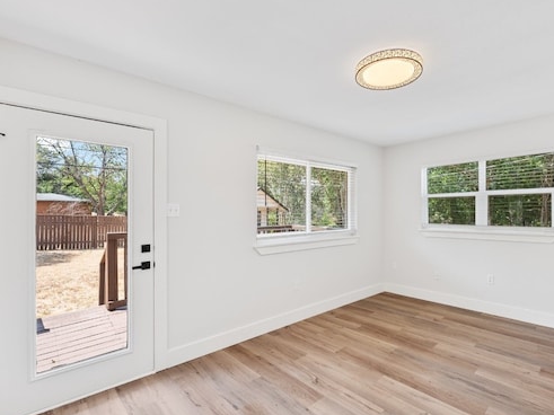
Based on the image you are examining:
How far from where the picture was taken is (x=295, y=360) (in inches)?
103

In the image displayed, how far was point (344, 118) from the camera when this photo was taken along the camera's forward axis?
11.2 ft

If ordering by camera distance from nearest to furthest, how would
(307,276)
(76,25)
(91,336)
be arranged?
(76,25) → (91,336) → (307,276)

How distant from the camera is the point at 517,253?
3.30 metres

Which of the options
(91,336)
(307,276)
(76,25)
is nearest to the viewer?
(76,25)

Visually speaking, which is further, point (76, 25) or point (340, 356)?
point (340, 356)

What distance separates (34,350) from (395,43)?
9.96ft

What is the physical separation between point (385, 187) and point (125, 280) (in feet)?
12.5

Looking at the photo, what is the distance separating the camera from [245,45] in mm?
2029

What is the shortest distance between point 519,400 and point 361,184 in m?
3.05

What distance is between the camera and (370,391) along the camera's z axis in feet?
6.89

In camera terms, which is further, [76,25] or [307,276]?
[307,276]

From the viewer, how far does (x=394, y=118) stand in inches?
132

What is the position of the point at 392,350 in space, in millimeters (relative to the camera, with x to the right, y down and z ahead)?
(1089, 1342, 2725)

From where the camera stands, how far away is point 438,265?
159 inches

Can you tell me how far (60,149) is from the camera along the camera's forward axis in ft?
7.26

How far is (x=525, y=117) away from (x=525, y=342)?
7.87 feet

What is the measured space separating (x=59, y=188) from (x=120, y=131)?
58cm

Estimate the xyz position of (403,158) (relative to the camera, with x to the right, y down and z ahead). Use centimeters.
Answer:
(194, -75, 449)

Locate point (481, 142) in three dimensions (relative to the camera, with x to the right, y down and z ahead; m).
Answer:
(2.58, -0.82, 3.62)

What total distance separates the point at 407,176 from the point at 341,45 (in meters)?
2.95

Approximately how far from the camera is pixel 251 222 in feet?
10.5

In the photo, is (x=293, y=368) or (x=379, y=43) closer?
(x=379, y=43)
